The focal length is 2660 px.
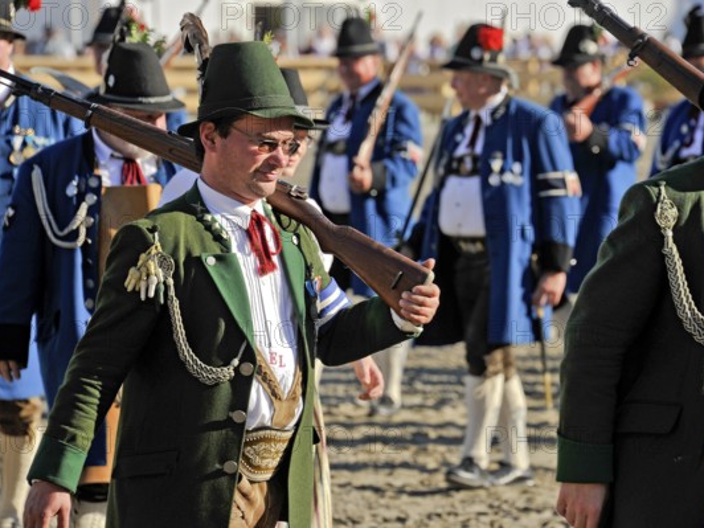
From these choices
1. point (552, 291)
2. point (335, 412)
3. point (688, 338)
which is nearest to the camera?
point (688, 338)

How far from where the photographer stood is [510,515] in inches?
467

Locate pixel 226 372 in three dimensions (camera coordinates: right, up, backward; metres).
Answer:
(-0.29, -0.25, -6.10)

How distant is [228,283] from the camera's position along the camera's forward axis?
620 cm

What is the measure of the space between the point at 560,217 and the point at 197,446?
6.69m

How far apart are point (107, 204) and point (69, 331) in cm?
46

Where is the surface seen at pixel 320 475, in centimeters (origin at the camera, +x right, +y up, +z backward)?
(-9, -60, -750)

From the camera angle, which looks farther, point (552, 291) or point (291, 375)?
point (552, 291)

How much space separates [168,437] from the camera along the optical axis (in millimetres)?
6126

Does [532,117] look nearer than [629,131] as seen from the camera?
Yes

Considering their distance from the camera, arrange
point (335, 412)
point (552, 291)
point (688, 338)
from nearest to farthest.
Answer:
point (688, 338), point (552, 291), point (335, 412)

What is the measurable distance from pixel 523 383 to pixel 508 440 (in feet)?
14.6

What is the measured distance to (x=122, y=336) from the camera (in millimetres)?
6044

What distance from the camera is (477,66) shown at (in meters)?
13.1

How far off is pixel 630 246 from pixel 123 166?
3.39 metres

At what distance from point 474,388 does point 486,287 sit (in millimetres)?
548

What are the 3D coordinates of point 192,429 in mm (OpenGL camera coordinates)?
(-367, -380, -6113)

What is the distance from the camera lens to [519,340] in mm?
12698

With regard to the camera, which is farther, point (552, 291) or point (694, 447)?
point (552, 291)

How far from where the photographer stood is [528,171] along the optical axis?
42.1 feet

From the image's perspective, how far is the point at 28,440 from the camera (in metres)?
10.5

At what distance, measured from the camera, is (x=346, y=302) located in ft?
22.4

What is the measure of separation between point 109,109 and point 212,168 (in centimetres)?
188
